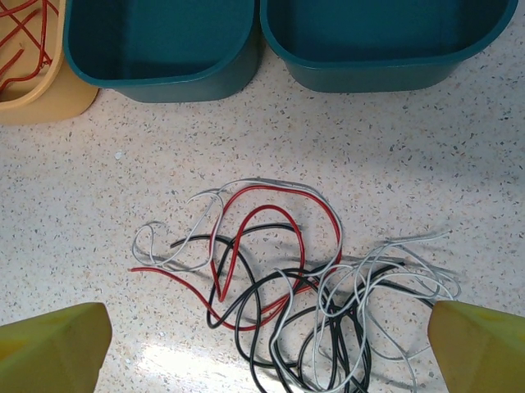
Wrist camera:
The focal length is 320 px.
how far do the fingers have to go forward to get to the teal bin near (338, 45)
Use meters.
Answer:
Approx. 0.242 meters
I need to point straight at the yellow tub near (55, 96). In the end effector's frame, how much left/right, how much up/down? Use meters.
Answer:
0.186 meters to the left; 0.030 meters up
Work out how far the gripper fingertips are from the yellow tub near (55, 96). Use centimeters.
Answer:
Approx. 29.1 centimeters
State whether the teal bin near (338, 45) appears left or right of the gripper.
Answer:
Right
